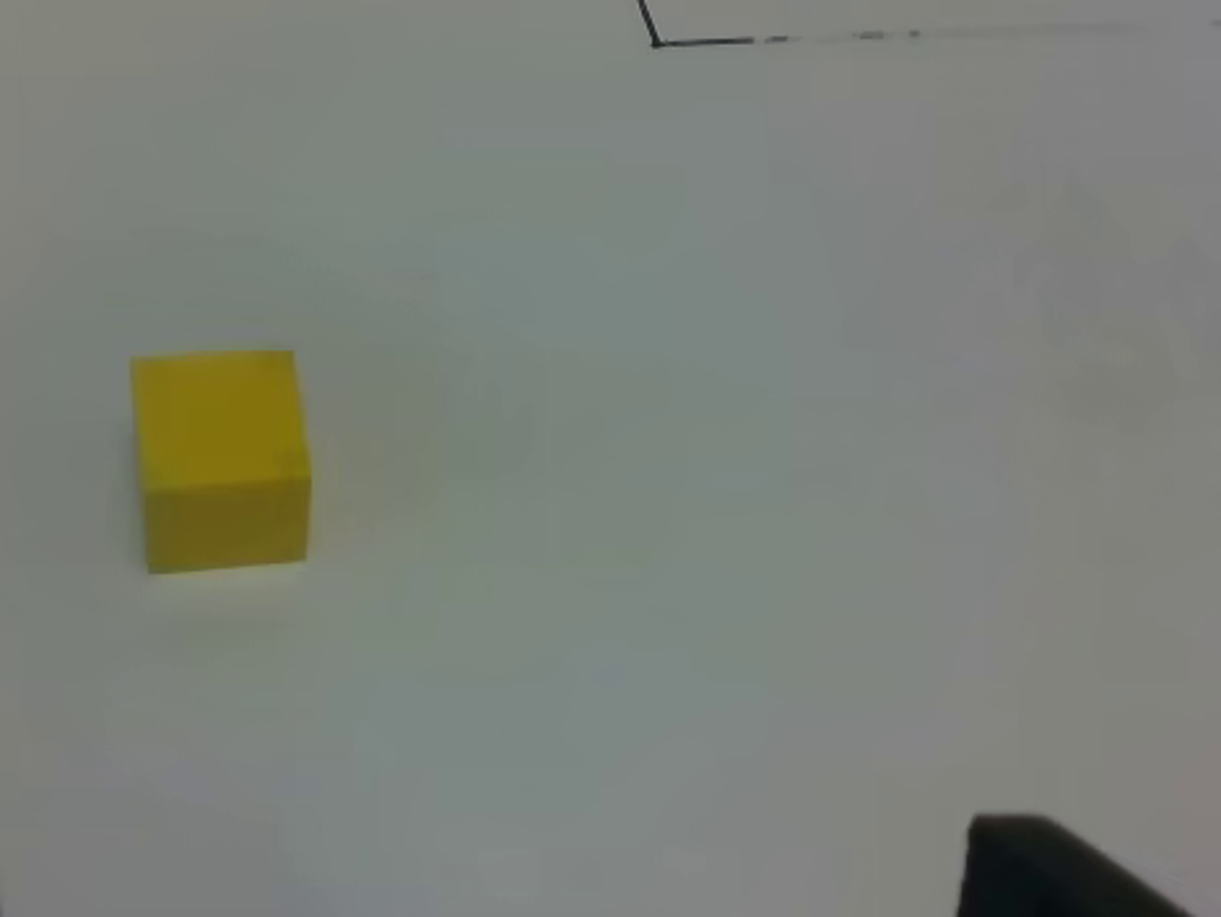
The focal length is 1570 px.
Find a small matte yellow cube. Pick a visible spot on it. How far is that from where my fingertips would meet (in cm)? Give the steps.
Where the fingertips would meet: pixel (494, 869), depth ~ 12.4 cm
Small matte yellow cube: pixel (219, 416), depth ~ 36.8 cm
Forward = object depth - fingertip depth = 36.8 - 12.4 = 24.4 cm
Right of the fingertips ~ -5.8 cm
Down from the fingertips ~ -4.6 cm
Total distance = sqrt(forward**2 + right**2 + down**2) = sqrt(24.4**2 + (-5.8)**2 + (-4.6)**2) = 25.5 cm
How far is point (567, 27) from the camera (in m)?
0.528
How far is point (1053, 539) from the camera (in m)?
0.427
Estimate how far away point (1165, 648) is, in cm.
41.0
